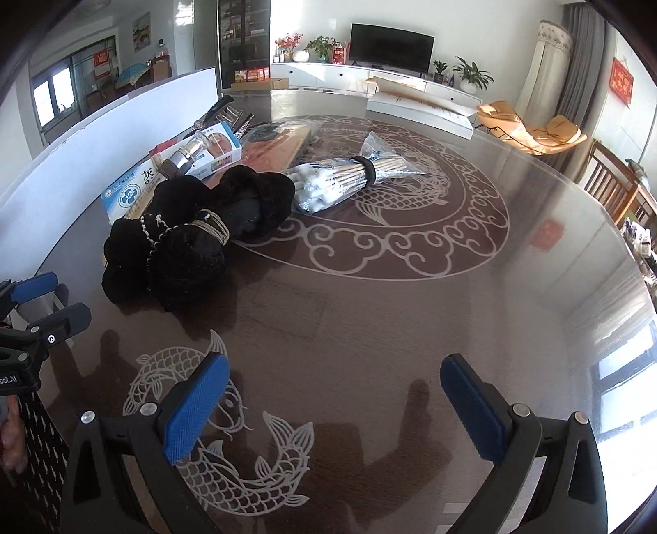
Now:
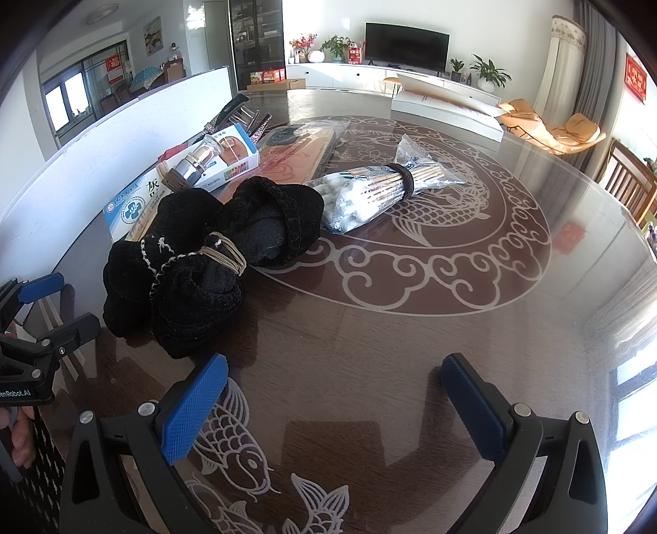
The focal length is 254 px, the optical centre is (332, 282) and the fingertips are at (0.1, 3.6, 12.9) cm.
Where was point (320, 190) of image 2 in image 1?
[293, 178]
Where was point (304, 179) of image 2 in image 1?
[280, 169]
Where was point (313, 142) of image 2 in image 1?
[290, 138]
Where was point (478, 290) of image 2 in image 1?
[430, 261]
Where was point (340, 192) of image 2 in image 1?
[309, 179]
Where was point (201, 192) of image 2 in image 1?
[192, 178]
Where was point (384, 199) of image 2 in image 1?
[348, 186]
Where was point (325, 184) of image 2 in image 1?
[297, 173]
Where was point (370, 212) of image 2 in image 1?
[335, 196]
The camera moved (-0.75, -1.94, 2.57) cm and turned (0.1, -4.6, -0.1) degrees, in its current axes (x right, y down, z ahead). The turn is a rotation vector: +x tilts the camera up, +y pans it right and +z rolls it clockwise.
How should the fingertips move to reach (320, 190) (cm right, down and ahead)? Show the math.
Same point in image 1: (293, 178)
Lens distortion: too large to triangulate
Estimated depth: about 15.1 cm
Right of the camera: about -0.7 cm
Down from the camera: about -5.7 cm
Offset = (right, down, depth) - fingertips = (-0.7, -5.7, 15.1) - (0.1, 3.6, 12.9) = (-0.8, -9.3, 2.2) cm
Between the fingers? no
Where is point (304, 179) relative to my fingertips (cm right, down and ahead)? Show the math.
Same point in image 1: (280, 169)
Lens distortion: small
With the camera's turn undone = (280, 169) rotated by (-0.1, 4.6, 0.1) degrees = (301, 171)
Parallax in y = 171 - 179 = -8 px, too small to triangulate
Estimated depth: about 18.8 cm
Right of the camera: about -2.2 cm
Down from the camera: about -8.1 cm
Offset = (right, down, depth) - fingertips = (-2.2, -8.1, 18.8) - (0.1, 3.6, 12.9) = (-2.3, -11.7, 5.9) cm
Between the fingers? no
